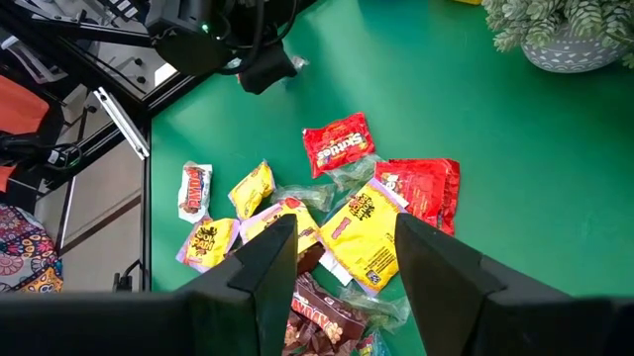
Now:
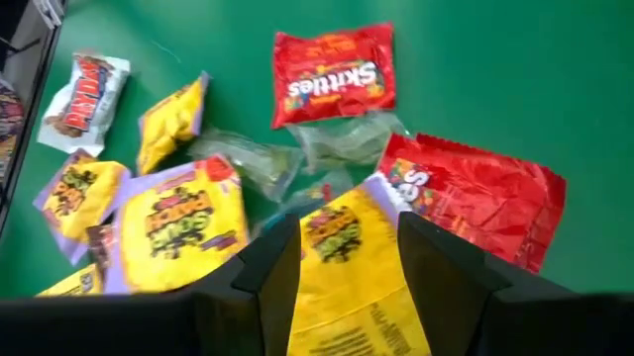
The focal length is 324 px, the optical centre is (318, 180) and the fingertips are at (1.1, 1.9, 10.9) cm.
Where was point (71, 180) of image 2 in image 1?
[201, 236]
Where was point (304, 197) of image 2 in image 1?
[341, 202]
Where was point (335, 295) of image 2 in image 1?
[369, 234]
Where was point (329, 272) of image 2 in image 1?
[363, 224]
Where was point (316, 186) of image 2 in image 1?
[346, 197]
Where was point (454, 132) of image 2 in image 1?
[404, 154]
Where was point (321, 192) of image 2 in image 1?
[349, 197]
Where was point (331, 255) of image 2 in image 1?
[362, 216]
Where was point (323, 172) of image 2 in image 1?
[348, 190]
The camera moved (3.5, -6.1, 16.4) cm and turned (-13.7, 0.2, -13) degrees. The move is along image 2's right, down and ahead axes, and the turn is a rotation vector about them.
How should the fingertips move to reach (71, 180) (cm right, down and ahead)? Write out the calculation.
In image 1: (201, 236)
Lens distortion: small
Corrected for the turn = (201, 236) rotated by (13.7, -0.2, 13) degrees = (199, 131)
Parallax in x = 199 - 71 = 128 px
Pixels from centre = 199 - 318 = -119 px
Depth = (focal length * move right - pixels from centre * move ahead) / parallax = (324 * 3.5 - (-119) * 16.4) / 128 = (1134 - (-1951.6)) / 128 = 3085.6 / 128 = 24.1 cm
Right of the camera ~ -18.6 cm
Down from the camera ~ 0.0 cm
Offset = (right, down, depth) - fingertips = (-18.6, 0.0, 24.1) - (1.1, 1.9, 10.9) = (-19.7, -1.9, 13.2) cm
Between the fingers? no
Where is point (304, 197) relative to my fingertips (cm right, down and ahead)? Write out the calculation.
In image 1: (341, 202)
Lens distortion: small
Corrected for the turn = (341, 202) rotated by (13.7, -0.2, 13) degrees = (343, 129)
Parallax in y = 129 - 197 = -68 px
Pixels from centre = 129 - 180 = -51 px
Depth = (focal length * move down - pixels from centre * move ahead) / parallax = (324 * (-6.1) - (-51) * 16.4) / (-68) = (-1976.4 - (-836.4)) / (-68) = -1140 / (-68) = 16.8 cm
Right of the camera = (x - centre x) * depth / focal length = (304 - 318) * 16.8 / 324 = -0.7 cm
Down from the camera = (y - centre y) * depth / focal length = (197 - 180) * 16.8 / 324 = 0.9 cm
Offset = (right, down, depth) - fingertips = (-0.7, 0.9, 16.8) - (1.1, 1.9, 10.9) = (-1.8, -1.0, 5.9) cm
Between the fingers? no
